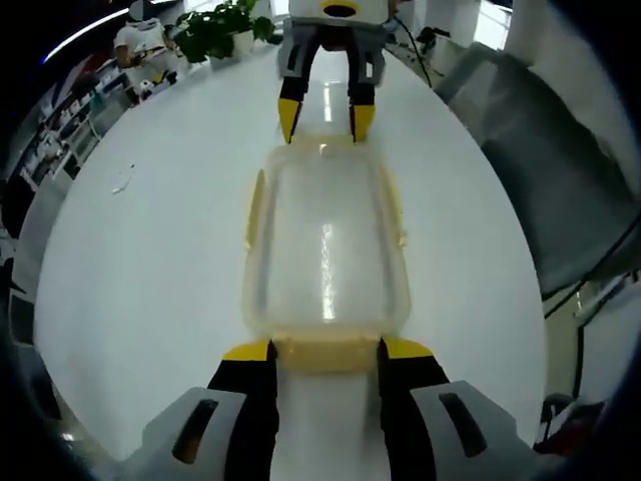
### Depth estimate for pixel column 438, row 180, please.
About 205 mm.

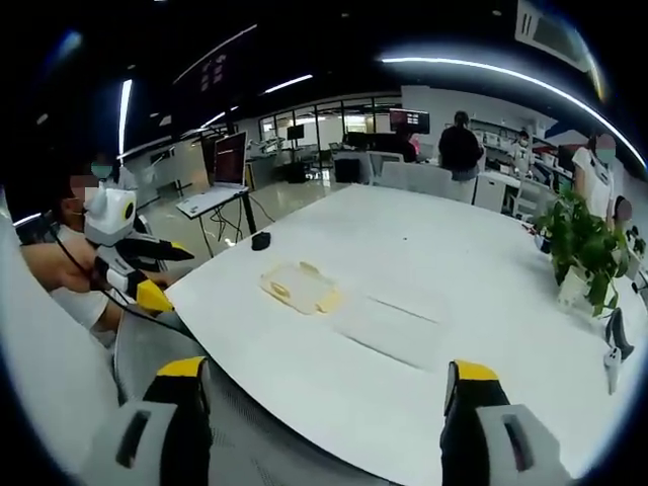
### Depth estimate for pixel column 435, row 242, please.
About 615 mm.

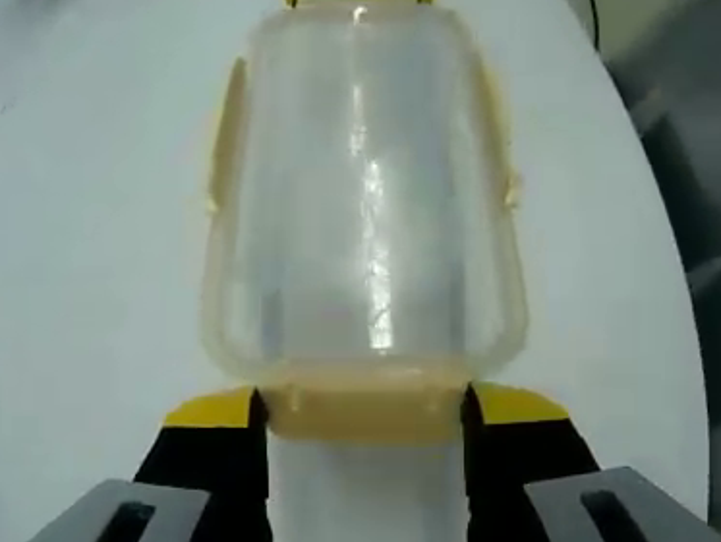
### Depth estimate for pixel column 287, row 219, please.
About 199 mm.

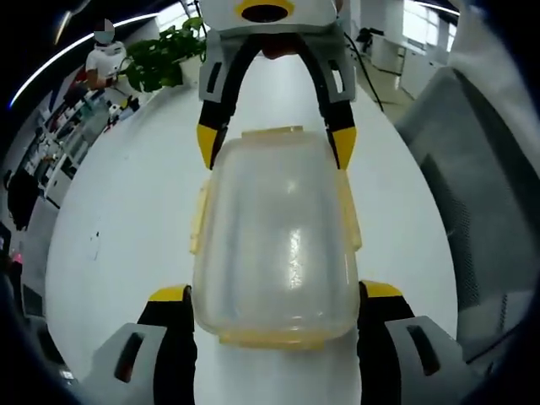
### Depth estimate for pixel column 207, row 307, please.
About 106 mm.

